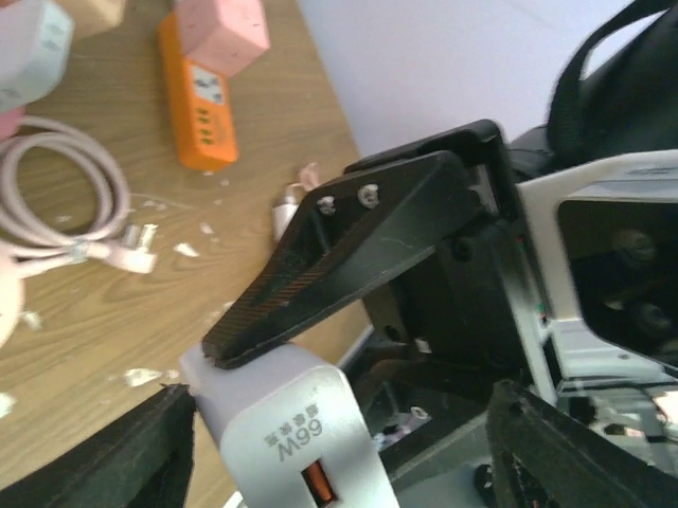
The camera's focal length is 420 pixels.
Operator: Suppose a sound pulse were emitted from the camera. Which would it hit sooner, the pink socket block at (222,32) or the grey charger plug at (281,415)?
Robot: The grey charger plug
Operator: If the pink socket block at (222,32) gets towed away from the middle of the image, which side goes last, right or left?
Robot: Right
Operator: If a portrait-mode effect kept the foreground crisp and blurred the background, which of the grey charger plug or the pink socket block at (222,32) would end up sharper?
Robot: The grey charger plug
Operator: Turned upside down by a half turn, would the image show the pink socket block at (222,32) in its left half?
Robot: No
